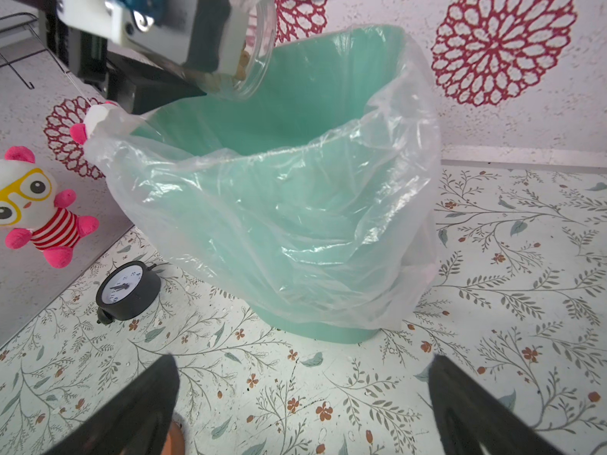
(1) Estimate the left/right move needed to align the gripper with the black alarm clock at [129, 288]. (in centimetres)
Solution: Left by 29.2 cm
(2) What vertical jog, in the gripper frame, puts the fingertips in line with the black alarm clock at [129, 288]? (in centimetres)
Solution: Down by 18.9 cm
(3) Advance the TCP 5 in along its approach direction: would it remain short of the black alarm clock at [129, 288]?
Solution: Yes
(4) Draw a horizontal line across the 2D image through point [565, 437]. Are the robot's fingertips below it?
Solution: No
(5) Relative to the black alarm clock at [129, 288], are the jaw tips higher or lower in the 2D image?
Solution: Lower
